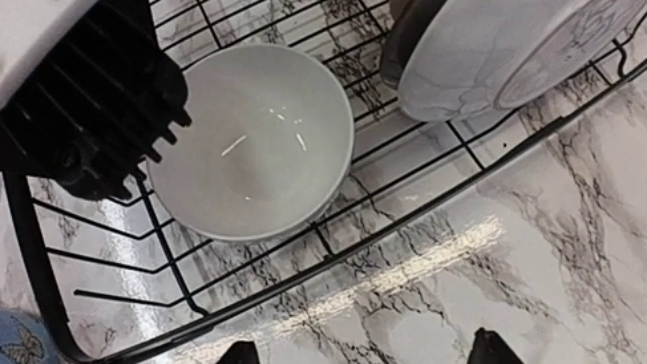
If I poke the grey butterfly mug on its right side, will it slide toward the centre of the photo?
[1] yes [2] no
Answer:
2
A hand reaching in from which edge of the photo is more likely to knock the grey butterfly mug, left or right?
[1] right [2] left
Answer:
2
